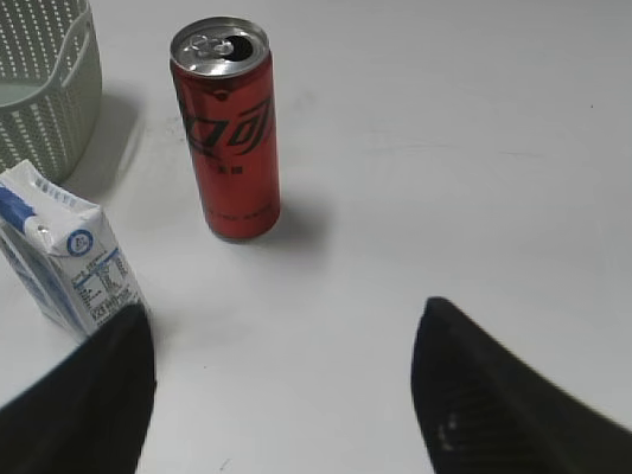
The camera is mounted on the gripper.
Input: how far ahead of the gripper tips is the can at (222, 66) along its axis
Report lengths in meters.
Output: about 0.202 m
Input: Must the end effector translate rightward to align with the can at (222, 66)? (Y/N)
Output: N
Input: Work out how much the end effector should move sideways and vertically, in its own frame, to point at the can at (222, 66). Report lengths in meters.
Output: left 0.028 m and up 0.026 m
